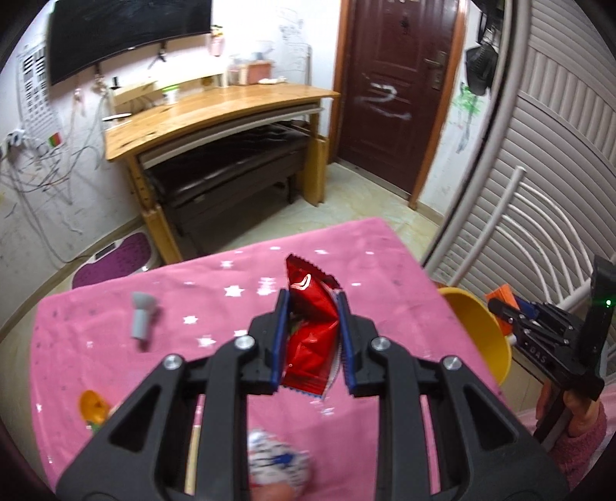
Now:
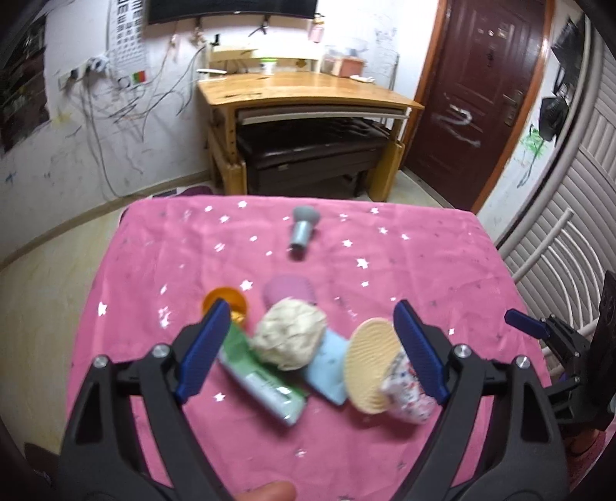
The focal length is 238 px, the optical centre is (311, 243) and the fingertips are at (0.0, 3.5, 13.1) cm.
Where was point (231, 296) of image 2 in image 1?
[92, 397]
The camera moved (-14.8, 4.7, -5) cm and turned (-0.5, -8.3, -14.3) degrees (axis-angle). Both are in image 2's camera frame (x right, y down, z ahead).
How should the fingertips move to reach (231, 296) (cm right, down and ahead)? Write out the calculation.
Same point in image 1: (92, 397)
Lens distortion: too large to triangulate
Estimated depth ≈ 19.6 cm
Right of the camera ≈ -7.0 cm
Down from the camera ≈ 4.6 cm
Offset = (right, down, depth) − fingertips = (-7.0, 4.6, 19.6) − (0.0, 3.5, 13.1) = (-7.0, 1.1, 6.5) cm
Between the fingers? no
